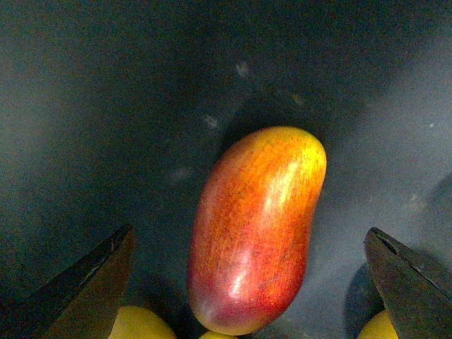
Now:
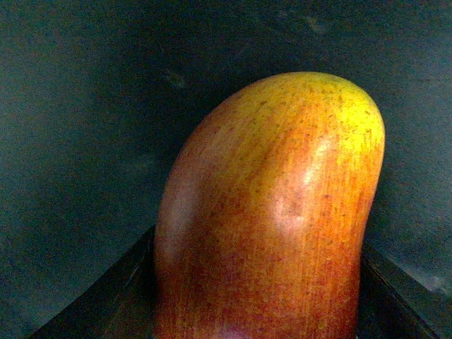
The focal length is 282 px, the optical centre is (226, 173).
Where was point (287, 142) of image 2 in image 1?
[278, 161]
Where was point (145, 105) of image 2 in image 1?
[194, 133]
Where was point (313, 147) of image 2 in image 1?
[289, 165]
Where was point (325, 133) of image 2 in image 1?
[296, 159]
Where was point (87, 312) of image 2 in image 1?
on the gripper
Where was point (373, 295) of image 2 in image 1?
on the gripper
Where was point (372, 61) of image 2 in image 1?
[332, 121]
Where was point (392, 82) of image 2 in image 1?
[342, 134]
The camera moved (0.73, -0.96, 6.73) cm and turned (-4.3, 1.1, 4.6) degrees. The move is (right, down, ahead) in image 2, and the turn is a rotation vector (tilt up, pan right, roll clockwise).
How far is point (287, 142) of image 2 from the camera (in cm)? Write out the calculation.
Same point in image 1: (278, 161)
Lens distortion: small
Corrected for the turn = (278, 161) rotated by (4.3, -1.1, -4.6) degrees = (271, 136)
Parallax in x = 271 - 287 = -16 px
Pixels from centre = 271 - 226 = 45 px
Depth = (focal length × move right - pixels from centre × move ahead) / parallax = (282 × 0.73 - 45 × 6.73) / (-16) = (205.86 - 302.85) / (-16) = -96.99 / (-16) = 6.1 cm
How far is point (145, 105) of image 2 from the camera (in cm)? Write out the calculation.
Same point in image 1: (194, 133)
Lens distortion: small
Corrected for the turn = (194, 133) rotated by (4.3, -1.1, -4.6) degrees = (184, 114)
Parallax in x = 184 - 145 = 39 px
Pixels from centre = 184 - 226 = -42 px
Depth = (focal length × move right - pixels from centre × move ahead) / parallax = (282 × 0.73 - (-42) × 6.73) / 39 = (205.86 - (-282.66)) / 39 = 488.52 / 39 = 12.5 cm
